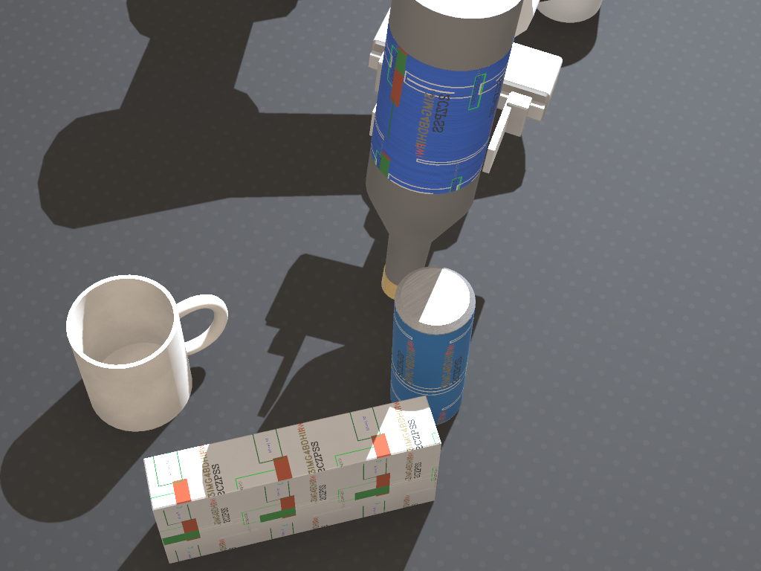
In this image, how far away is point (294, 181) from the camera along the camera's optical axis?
105.8cm

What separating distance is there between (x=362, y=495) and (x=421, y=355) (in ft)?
0.339

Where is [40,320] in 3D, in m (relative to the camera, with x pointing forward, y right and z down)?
(0.979, -0.259, 0.026)

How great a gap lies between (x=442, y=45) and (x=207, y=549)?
375 millimetres

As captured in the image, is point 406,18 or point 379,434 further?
point 379,434

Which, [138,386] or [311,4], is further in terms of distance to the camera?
[311,4]

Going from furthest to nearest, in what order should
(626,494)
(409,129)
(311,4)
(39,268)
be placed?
1. (311,4)
2. (39,268)
3. (626,494)
4. (409,129)

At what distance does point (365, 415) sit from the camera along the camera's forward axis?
2.747 feet

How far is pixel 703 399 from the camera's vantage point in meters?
0.949

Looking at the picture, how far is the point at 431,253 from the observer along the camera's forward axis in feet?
3.345

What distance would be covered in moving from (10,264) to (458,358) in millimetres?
378

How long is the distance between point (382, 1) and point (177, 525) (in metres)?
0.560

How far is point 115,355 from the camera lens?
3.143 ft

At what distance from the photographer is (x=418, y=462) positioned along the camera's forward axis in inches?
33.12

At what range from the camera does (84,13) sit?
1.163 metres

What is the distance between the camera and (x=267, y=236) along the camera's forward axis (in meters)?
1.027

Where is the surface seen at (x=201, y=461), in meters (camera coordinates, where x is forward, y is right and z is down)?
(0.817, -0.114, 0.112)
